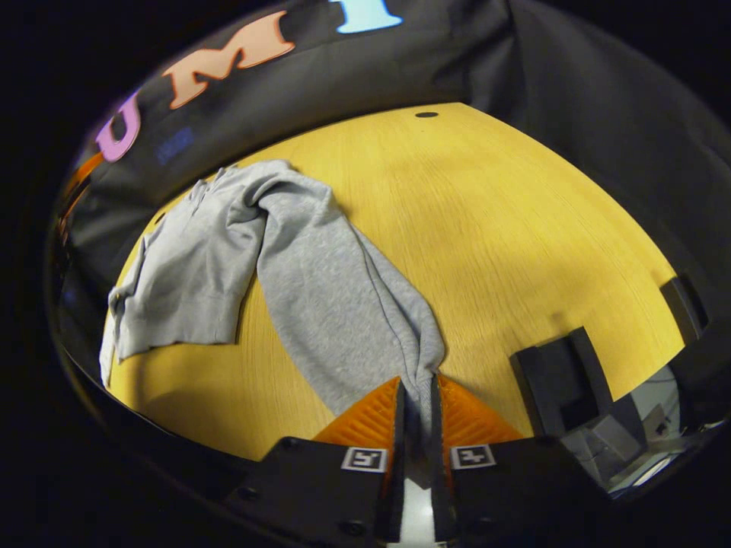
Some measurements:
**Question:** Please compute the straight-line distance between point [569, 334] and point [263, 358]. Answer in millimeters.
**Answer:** 240 mm

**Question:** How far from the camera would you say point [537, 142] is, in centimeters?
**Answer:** 29.6 cm

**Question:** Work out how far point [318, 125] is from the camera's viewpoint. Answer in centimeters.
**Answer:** 57.3 cm

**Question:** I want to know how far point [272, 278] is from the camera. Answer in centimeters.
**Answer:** 22.9 cm

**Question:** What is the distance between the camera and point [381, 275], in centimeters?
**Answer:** 20.0 cm

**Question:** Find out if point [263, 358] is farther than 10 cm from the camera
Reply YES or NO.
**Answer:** YES

